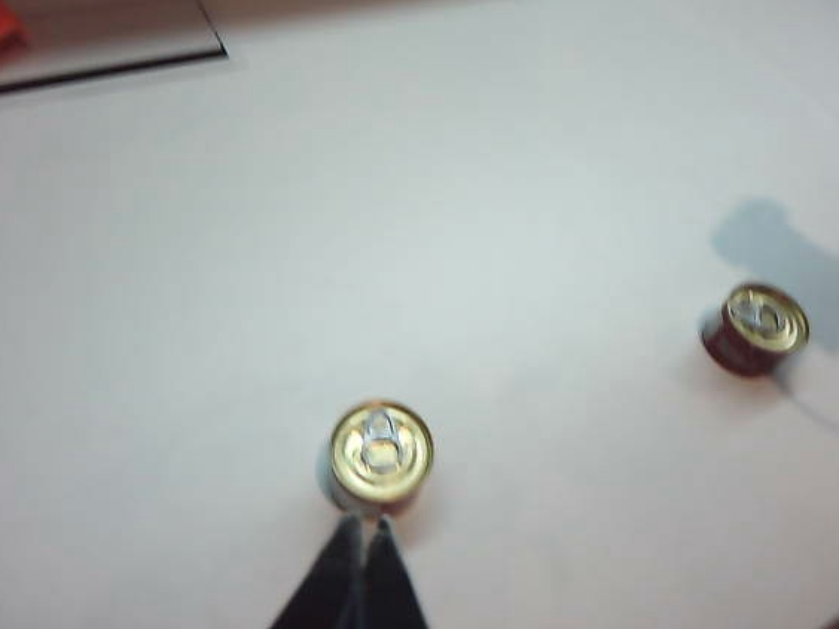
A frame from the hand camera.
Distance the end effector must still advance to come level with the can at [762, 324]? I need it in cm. approximately 30.2 centimeters
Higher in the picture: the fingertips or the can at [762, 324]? the can at [762, 324]
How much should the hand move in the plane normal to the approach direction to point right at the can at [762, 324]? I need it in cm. 21.8 centimeters to the right, then 16.0 centimeters down
